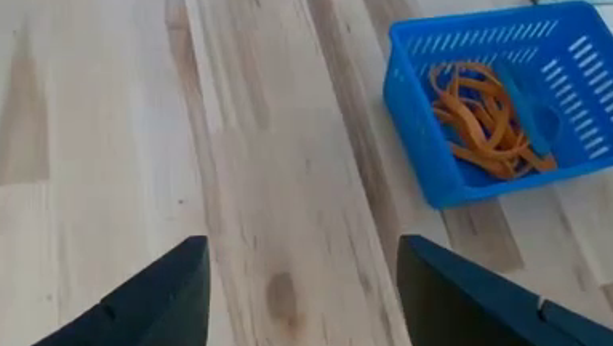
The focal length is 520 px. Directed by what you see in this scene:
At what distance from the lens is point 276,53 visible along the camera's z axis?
0.353 m

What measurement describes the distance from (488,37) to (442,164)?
0.377ft

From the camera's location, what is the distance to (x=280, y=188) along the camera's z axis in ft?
1.025

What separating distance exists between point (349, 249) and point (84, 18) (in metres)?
0.228

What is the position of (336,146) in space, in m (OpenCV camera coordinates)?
(0.019, -0.017, 0.333)

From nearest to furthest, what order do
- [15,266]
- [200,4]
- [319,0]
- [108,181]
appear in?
[15,266] < [108,181] < [200,4] < [319,0]

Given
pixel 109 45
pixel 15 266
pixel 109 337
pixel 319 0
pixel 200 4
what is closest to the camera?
pixel 109 337

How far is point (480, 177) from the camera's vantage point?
0.343 meters

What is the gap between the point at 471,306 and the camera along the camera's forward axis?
0.256 feet

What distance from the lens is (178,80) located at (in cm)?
32.8

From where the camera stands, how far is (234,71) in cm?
34.0

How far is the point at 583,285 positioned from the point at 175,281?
31.9 centimetres

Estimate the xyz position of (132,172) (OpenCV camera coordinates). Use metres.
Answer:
(-0.102, -0.001, 0.295)

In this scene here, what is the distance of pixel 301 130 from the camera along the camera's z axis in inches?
13.10

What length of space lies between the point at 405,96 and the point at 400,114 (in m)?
0.021

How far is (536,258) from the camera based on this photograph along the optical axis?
0.332 meters

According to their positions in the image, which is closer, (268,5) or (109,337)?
(109,337)

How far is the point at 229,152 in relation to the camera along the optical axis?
1.032 ft

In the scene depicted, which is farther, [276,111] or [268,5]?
[268,5]

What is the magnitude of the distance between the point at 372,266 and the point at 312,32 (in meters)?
0.170

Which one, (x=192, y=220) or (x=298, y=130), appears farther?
(x=298, y=130)

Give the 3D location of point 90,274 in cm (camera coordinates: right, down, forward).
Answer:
(-11.5, 5.4, 26.6)

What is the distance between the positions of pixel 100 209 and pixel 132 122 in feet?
0.191
